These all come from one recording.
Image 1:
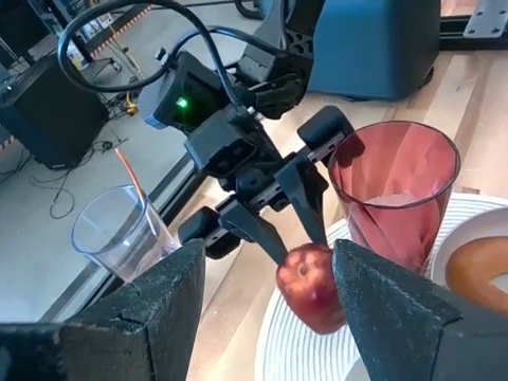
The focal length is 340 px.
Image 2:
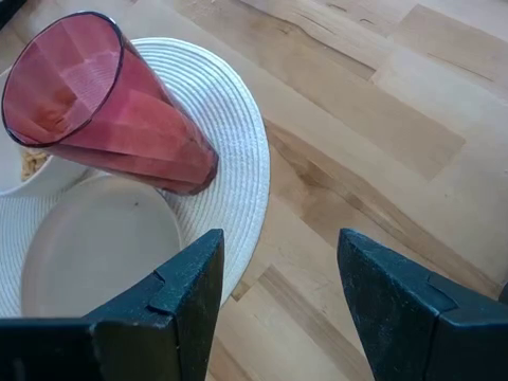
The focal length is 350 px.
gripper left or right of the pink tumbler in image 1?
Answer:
left
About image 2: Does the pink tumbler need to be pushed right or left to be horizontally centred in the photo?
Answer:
right
